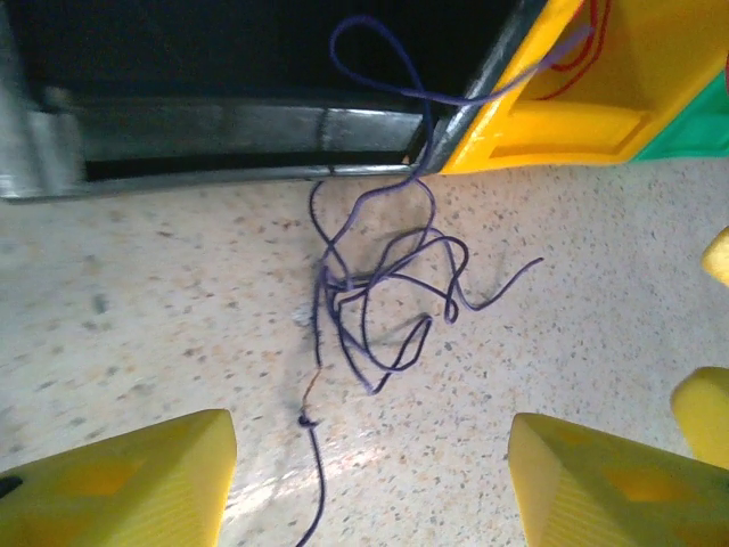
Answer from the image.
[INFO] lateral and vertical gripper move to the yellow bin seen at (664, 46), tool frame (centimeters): 12 right, then 7 up
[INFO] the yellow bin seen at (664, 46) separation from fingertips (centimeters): 20
